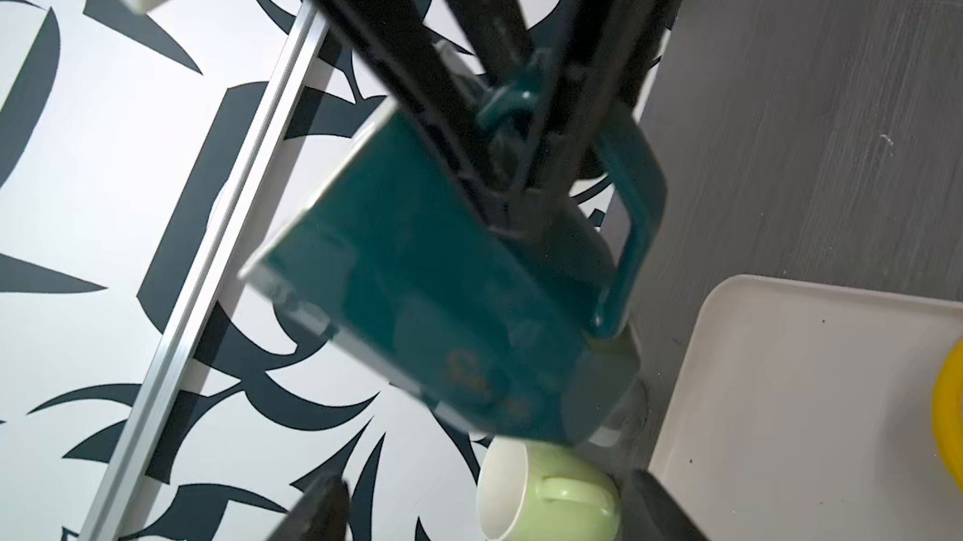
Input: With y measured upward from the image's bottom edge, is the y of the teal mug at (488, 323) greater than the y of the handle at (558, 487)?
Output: Yes
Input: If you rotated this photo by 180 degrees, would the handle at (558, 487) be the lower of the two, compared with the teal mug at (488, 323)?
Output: No
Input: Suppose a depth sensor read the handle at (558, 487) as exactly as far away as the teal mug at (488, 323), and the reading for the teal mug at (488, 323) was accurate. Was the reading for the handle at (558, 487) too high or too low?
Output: Too low
